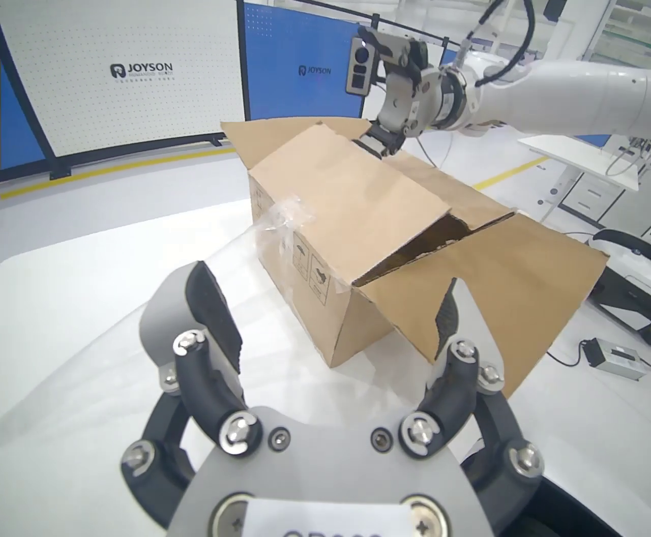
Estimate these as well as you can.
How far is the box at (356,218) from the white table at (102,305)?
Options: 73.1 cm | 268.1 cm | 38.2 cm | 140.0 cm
38.2 cm
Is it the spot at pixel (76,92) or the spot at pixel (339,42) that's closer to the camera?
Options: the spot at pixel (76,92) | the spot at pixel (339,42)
the spot at pixel (76,92)
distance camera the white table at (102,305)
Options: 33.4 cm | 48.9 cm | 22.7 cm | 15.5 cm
33.4 cm
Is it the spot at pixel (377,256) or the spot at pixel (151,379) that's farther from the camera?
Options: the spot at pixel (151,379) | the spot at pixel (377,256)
the spot at pixel (151,379)
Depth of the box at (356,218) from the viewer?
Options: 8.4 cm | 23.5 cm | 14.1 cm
23.5 cm
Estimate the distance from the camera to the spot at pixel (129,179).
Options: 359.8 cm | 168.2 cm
168.2 cm
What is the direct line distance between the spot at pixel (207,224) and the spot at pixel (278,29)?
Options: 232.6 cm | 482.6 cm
232.6 cm
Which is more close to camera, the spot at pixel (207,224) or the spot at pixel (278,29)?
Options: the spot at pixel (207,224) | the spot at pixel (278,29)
the spot at pixel (207,224)
